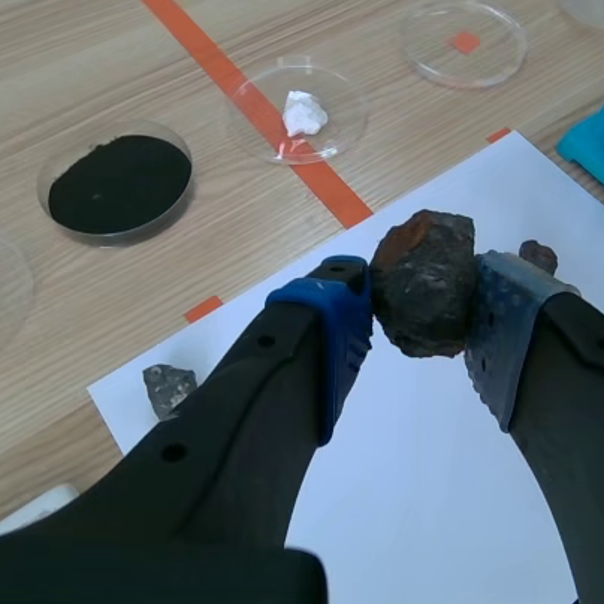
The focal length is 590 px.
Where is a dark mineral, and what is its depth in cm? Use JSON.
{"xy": [425, 265], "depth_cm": 12.7}
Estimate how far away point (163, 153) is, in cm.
35.8
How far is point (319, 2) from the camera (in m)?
0.447
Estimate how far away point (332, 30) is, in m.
0.430
